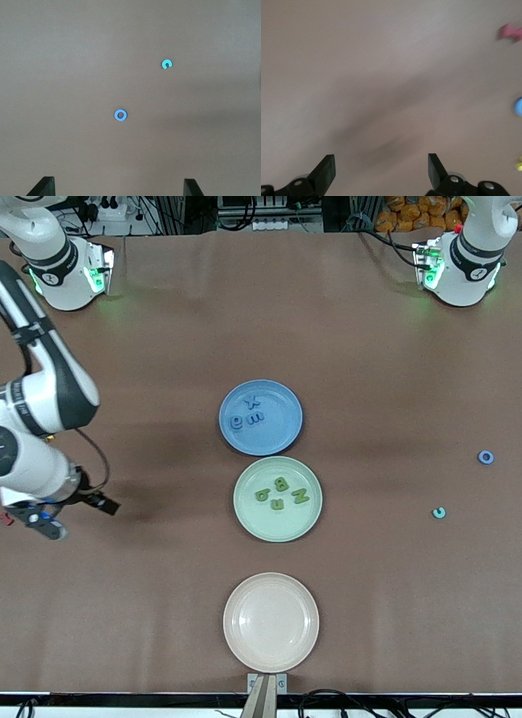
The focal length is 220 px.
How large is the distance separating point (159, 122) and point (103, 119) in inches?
6.03

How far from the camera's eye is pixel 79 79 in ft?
1.942

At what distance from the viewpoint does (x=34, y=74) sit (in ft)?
1.949

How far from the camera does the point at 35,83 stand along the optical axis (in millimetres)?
598

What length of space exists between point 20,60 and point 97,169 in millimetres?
370

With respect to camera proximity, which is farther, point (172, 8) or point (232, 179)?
point (232, 179)

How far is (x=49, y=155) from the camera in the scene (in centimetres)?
62.7

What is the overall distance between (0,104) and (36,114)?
102mm

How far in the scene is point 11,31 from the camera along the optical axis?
579 mm

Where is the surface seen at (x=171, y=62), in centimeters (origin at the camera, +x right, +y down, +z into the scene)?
(10.8, -9.1, 57.4)

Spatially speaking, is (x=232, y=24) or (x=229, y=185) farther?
(x=229, y=185)

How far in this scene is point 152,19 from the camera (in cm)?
56.3

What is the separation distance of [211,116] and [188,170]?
0.557ft

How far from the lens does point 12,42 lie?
58.3 cm

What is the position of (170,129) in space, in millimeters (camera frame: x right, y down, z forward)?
(111, 86, 604)

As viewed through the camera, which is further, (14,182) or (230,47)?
(14,182)

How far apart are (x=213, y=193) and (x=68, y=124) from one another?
467 millimetres

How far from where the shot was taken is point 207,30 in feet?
1.844

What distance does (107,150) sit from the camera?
0.619m

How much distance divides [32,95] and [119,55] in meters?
0.264

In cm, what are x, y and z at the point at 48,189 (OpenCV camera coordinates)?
(-5.3, 6.0, 13.9)
